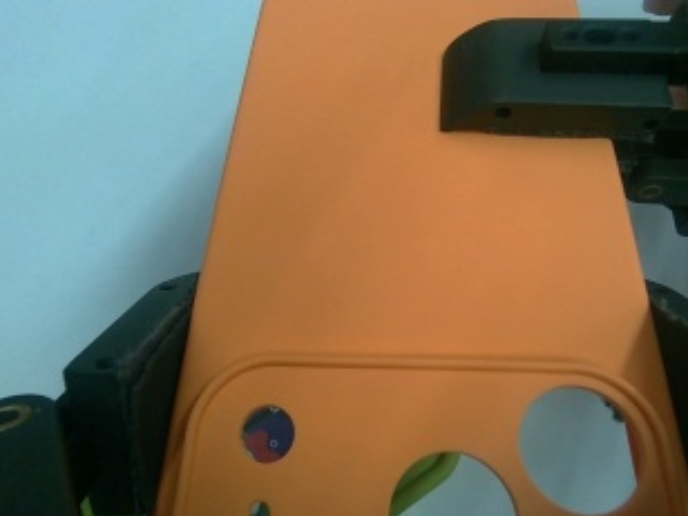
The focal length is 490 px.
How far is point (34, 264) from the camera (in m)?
0.178
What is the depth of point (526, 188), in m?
0.086
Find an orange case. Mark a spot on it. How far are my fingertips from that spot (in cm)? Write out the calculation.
Where the fingertips would meet: pixel (403, 300), depth ≈ 11.4 cm
Orange case: pixel (423, 287), depth ≈ 8.0 cm
Forward = object depth - fingertip depth = 8.0 - 11.4 = -3.4 cm
Right of the fingertips ≈ 0.1 cm
Down from the fingertips ≈ -0.4 cm
Total distance = √(forward² + right² + down²) = √((-3.4)² + 0.1² + (-0.4)²) = 3.4 cm
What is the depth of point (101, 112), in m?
0.206
